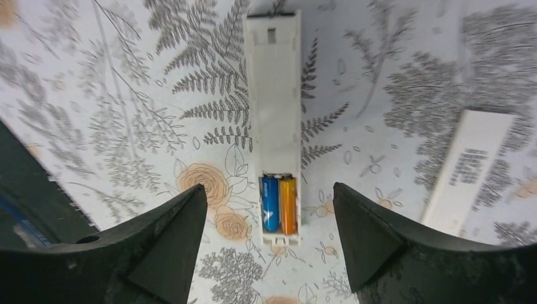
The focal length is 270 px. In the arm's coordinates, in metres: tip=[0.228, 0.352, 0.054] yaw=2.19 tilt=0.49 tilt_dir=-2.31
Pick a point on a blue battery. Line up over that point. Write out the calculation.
Blue battery: at (271, 193)
Going straight down, the gripper lands at: (274, 170)
Gap right in the picture: about -0.002 m
Gap up in the picture: about -0.017 m
Picture right, in the arm's axes = (cos(yaw), sin(yaw)) = (cos(2.19), sin(2.19)) = (-0.580, 0.814)
Picture up, in the arm's axes = (-sin(yaw), cos(yaw)) = (-0.814, -0.580)
Move = gap right * picture right + gap up * picture up = -0.002 * (-0.580, 0.814) + (-0.017) * (-0.814, -0.580) = (0.015, 0.008) m
Goal = tip + move = (0.228, 0.352) + (0.015, 0.008) = (0.243, 0.360) m
Distance to move = sqrt(0.015^2 + 0.008^2) = 0.017 m
Lined up before the move (within 0.02 m)? 0.017 < 0.02, so yes
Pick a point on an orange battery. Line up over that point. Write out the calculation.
Orange battery: at (287, 182)
Going straight down, the gripper lands at: (274, 170)
Gap right in the picture: about 0.008 m
Gap up in the picture: about -0.007 m
Picture right, in the arm's axes = (cos(yaw), sin(yaw)) = (cos(2.19), sin(2.19)) = (-0.580, 0.814)
Picture up, in the arm's axes = (-sin(yaw), cos(yaw)) = (-0.814, -0.580)
Move = gap right * picture right + gap up * picture up = 0.008 * (-0.580, 0.814) + (-0.007) * (-0.814, -0.580) = (0.001, 0.011) m
Goal = tip + move = (0.228, 0.352) + (0.001, 0.011) = (0.229, 0.363) m
Distance to move = sqrt(0.001^2 + 0.011^2) = 0.011 m
Lined up before the move (within 0.02 m)? 0.011 < 0.02, so yes
